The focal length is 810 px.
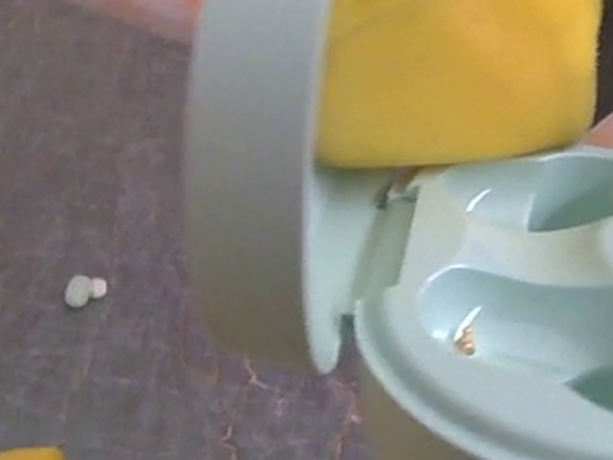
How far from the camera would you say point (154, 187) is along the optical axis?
2.020ft

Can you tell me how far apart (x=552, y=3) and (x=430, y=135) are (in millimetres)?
19

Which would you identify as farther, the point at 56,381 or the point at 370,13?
the point at 56,381

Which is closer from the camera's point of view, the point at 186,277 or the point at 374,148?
the point at 374,148

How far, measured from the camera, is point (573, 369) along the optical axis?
0.071 m

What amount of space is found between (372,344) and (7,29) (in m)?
0.742

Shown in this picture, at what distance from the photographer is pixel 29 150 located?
2.022 ft

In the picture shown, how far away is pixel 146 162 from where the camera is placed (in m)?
0.634

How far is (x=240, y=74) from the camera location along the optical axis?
0.191 ft

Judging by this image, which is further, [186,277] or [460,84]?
[186,277]

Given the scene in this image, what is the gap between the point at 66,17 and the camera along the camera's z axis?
76.5cm

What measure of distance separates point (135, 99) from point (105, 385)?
295 millimetres

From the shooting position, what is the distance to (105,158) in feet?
2.062

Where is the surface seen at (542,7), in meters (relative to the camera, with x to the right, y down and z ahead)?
(0.024, -0.023, 0.080)

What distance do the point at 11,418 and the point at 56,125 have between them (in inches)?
10.55

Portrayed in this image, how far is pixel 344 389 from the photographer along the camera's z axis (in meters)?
0.514

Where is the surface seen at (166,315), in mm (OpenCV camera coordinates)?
(-89, 54, 528)
